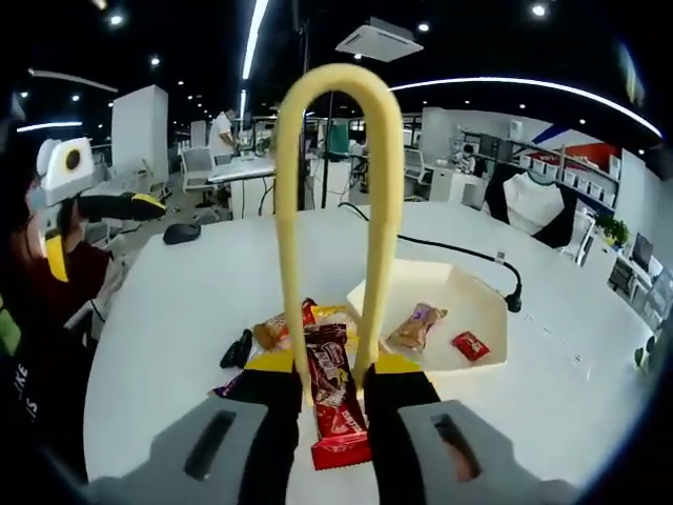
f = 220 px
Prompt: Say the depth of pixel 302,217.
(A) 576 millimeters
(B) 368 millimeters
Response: A

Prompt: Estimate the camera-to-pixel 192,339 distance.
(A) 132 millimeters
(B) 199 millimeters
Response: B

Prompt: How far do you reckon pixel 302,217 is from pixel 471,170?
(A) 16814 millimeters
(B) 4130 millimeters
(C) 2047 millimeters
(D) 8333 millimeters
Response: B

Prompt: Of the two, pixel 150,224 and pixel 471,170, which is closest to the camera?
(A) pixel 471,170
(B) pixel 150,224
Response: B

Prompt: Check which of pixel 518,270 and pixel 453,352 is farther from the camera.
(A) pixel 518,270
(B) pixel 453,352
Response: A

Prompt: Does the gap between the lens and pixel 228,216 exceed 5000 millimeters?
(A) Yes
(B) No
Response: B

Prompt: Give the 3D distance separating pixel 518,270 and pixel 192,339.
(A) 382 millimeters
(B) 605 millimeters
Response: B

